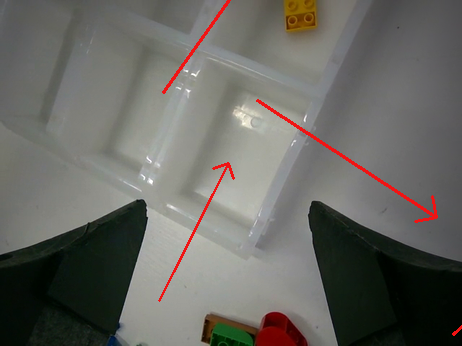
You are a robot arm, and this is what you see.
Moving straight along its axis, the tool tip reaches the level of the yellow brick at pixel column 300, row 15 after 22.7 centimetres.
